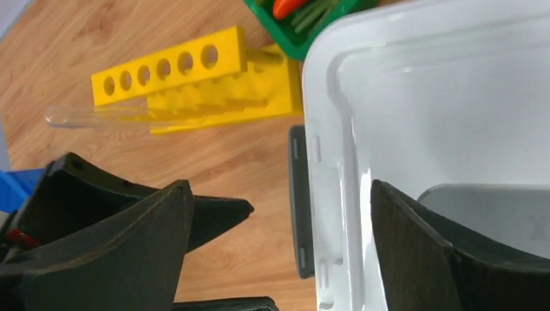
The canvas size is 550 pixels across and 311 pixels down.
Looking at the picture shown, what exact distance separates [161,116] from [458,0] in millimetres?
324

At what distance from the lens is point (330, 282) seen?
0.211m

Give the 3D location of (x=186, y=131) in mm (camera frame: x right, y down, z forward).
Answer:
(-116, -32, 488)

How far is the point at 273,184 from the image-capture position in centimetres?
41.7

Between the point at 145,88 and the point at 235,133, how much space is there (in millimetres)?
113

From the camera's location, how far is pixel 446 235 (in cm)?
8.9

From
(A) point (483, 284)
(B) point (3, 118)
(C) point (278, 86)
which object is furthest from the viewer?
(B) point (3, 118)

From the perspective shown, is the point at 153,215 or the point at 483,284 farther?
the point at 153,215

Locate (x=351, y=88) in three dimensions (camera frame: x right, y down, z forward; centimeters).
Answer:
(4.1, -3.5, 19.5)

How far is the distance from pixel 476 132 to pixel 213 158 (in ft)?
1.132

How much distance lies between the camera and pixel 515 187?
156 mm

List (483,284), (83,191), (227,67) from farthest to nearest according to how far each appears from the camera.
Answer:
(227,67), (83,191), (483,284)

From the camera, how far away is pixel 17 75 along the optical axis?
753mm

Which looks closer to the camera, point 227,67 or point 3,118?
point 227,67

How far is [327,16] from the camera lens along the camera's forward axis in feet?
0.985

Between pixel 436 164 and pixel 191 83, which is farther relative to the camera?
pixel 191 83

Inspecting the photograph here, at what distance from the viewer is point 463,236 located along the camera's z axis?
8.8 cm

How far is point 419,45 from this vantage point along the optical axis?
0.172 metres

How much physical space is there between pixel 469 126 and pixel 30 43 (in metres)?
0.808

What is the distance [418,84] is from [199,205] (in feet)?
0.496

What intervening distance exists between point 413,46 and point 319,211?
0.100 metres

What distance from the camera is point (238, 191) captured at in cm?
44.7

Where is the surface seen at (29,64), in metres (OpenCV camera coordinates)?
(-0.479, -0.178, 0.721)
